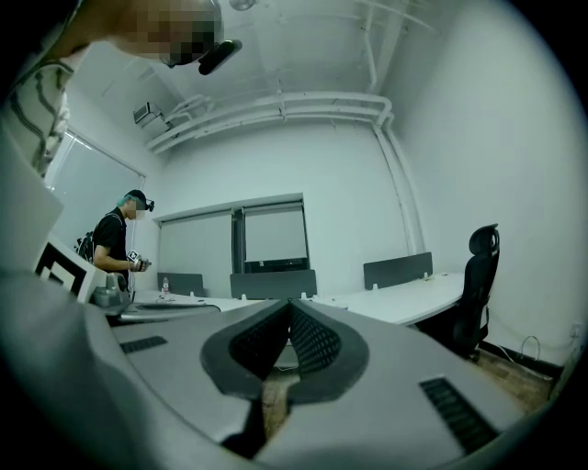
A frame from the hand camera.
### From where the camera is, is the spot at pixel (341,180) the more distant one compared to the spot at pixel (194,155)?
nope

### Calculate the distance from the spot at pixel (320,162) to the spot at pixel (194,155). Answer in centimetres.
About 181 centimeters.

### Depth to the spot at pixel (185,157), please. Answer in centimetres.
About 169 centimeters.

